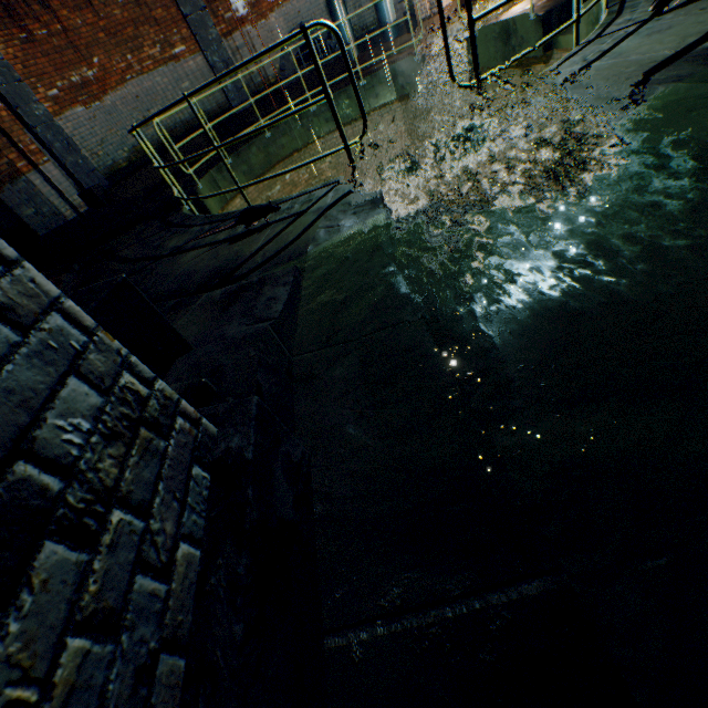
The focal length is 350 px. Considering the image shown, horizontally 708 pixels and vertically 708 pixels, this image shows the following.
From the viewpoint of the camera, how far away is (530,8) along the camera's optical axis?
6516mm

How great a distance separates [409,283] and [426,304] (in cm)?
28

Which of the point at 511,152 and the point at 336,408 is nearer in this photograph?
the point at 336,408

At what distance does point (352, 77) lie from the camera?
3.29 metres

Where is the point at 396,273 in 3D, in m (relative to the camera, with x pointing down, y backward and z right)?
(-0.50, -2.22, 0.27)

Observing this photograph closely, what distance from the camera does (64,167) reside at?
8320 mm

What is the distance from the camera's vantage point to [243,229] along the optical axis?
12.6ft

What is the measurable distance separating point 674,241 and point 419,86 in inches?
377

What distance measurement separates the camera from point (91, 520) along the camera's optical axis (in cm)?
63

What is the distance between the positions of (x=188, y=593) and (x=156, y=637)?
109 mm

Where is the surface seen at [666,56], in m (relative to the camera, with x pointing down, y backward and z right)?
(-2.33, -2.77, 2.45)

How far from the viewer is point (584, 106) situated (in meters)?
2.80

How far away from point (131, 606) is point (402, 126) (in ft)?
38.7

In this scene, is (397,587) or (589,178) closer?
(397,587)

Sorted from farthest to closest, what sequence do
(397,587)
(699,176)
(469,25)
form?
(469,25) → (699,176) → (397,587)

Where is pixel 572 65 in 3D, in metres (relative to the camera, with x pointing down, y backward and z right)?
(-2.84, -3.49, 2.16)

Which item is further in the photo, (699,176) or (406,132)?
(406,132)

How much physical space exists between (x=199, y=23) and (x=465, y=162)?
8.45 metres

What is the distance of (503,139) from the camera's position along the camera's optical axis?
3.24 m

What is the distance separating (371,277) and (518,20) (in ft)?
26.7

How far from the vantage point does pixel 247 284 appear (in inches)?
98.2

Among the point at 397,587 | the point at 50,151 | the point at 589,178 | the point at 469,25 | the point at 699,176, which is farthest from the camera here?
the point at 50,151

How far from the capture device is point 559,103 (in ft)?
9.89
